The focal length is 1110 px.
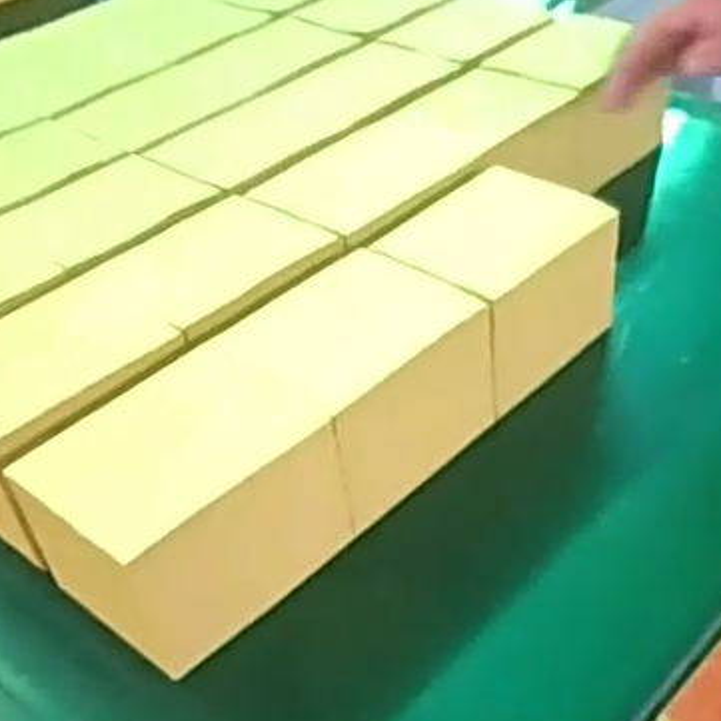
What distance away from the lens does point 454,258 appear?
2.668ft

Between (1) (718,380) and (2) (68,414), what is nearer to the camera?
(2) (68,414)

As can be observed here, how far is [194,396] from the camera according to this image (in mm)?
751

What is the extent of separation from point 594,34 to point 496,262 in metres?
0.37

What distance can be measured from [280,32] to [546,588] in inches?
28.58

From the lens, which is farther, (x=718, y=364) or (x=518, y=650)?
(x=718, y=364)

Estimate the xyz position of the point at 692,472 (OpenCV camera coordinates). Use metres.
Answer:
(0.228, 0.077, 0.775)

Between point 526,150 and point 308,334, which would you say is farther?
point 526,150

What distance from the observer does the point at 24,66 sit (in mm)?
1182

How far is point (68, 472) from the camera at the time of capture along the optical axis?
710 mm

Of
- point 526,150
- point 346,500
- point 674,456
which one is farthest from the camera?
point 526,150

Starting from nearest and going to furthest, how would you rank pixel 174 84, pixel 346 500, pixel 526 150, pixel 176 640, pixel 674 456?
pixel 176 640
pixel 346 500
pixel 674 456
pixel 526 150
pixel 174 84

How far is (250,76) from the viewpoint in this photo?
110.4cm

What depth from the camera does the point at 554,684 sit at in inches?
25.05

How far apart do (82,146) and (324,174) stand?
0.23 metres

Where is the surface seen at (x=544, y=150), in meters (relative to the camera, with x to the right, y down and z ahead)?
(0.165, -0.188, 1.018)

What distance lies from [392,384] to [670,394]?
0.25m

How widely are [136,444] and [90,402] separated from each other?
45 millimetres

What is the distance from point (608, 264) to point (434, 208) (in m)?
0.14

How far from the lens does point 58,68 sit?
1.19m

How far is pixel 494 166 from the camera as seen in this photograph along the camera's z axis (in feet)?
3.04

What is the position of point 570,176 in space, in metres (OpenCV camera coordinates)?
(0.196, -0.172, 1.059)

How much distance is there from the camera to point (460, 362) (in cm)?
76.6
